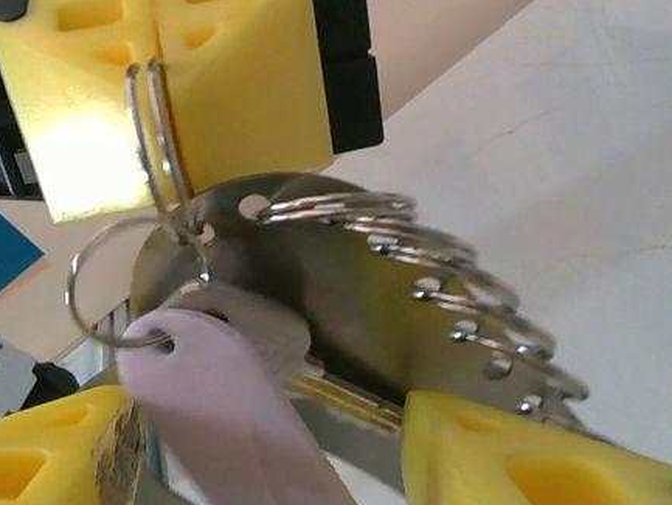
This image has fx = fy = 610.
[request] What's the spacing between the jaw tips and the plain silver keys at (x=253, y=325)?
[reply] roughly 2.4cm
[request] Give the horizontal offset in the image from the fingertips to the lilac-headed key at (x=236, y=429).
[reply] 0.5cm to the left
